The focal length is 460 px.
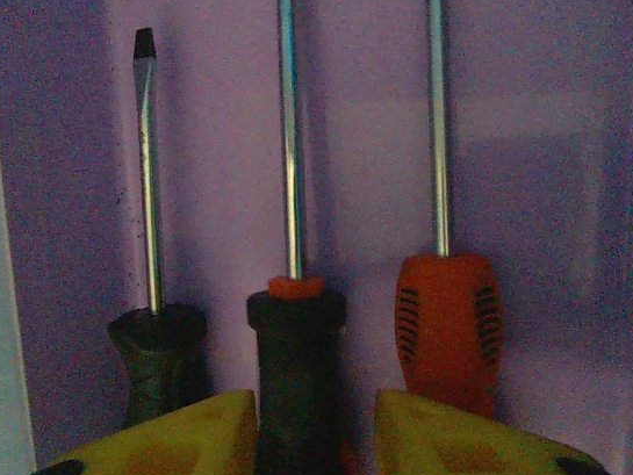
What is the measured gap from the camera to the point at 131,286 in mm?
143

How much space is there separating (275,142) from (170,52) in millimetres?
43

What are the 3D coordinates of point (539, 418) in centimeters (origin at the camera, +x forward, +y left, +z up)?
(10.7, -5.3, -4.3)

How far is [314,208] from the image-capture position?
0.12m

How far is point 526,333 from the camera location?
0.10 m

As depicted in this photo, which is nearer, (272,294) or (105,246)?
(272,294)

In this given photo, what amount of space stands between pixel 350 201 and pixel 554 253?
0.05 m

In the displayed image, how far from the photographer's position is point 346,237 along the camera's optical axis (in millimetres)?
119

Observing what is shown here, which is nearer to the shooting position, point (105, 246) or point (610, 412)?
point (610, 412)

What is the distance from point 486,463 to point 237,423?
0.04 m

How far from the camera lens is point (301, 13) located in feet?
0.38

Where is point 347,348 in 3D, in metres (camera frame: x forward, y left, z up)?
(0.120, -0.008, -0.030)

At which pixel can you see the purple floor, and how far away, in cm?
(539, 135), 10.1 cm

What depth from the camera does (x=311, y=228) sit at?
0.395 ft

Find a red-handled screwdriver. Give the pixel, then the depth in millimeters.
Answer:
(446,322), 93 millimeters

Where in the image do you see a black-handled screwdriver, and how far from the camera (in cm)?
(296, 357), 10.0 cm

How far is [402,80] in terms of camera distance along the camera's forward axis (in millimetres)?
110

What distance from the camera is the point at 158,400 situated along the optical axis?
0.389 feet

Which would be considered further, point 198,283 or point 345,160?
point 198,283

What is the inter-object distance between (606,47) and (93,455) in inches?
4.74
